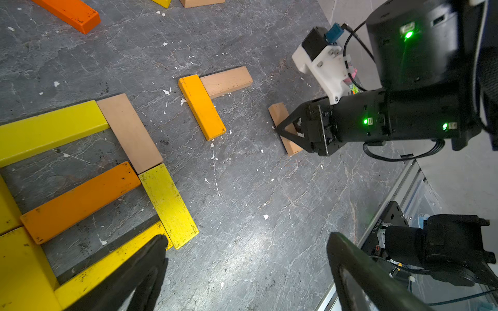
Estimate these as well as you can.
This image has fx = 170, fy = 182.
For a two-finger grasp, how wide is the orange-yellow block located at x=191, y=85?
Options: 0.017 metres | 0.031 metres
0.031 metres
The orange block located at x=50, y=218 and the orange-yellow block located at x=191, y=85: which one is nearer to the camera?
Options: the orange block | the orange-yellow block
the orange block
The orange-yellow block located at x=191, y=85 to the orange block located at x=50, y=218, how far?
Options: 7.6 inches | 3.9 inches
7.6 inches
